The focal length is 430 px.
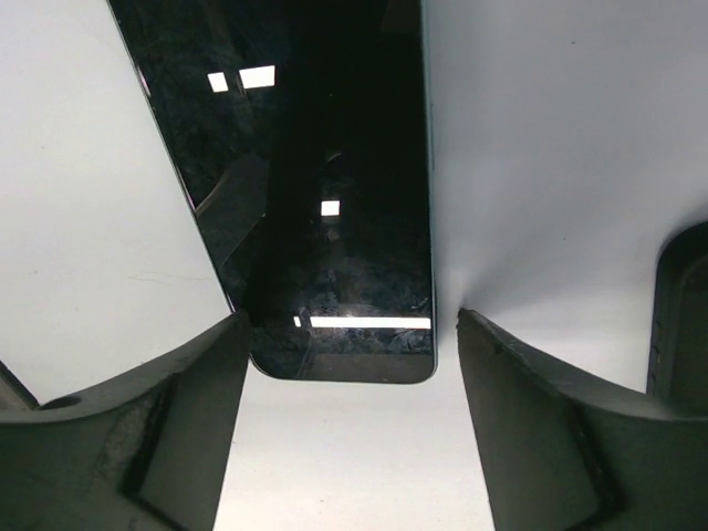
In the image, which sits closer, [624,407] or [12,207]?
[624,407]

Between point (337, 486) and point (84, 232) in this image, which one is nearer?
point (84, 232)

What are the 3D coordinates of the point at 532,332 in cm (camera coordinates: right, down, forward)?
(6.2, 2.2, 15.2)

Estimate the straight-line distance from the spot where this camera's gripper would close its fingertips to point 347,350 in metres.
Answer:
0.013

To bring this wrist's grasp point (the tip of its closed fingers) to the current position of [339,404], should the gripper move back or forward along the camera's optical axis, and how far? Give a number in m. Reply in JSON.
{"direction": "forward", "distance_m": 0.039}

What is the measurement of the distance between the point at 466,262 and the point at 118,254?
0.118m

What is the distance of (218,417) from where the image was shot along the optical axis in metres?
0.114

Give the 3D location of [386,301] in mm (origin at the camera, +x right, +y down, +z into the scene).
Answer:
(9, 11, 141)

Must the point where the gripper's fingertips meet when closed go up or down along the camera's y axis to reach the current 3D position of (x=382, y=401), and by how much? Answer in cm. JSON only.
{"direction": "down", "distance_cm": 3.8}

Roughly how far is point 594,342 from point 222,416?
0.415 ft

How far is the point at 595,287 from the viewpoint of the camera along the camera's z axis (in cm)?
13.8

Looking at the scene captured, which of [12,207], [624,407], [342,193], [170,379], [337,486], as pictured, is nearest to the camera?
[624,407]

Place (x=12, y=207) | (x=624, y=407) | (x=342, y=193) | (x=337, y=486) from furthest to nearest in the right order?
(x=337, y=486), (x=12, y=207), (x=342, y=193), (x=624, y=407)

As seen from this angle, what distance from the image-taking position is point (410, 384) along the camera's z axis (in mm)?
164

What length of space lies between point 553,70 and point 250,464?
0.221m

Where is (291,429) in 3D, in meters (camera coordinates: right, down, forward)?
(-0.031, 0.076, 0.204)

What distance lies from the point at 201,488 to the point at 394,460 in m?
0.129

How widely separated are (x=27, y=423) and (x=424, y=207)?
3.78 inches

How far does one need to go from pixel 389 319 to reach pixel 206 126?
0.264 feet

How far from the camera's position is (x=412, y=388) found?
0.177 m

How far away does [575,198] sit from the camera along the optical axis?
120 mm

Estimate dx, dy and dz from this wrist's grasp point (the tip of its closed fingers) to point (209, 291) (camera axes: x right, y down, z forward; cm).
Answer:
(-5.1, -1.0, 0.6)

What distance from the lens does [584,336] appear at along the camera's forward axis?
0.151m

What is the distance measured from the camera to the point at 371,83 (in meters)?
0.100

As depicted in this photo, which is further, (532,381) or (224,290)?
(224,290)

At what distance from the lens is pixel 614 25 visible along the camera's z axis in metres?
0.095

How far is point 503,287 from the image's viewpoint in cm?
14.1
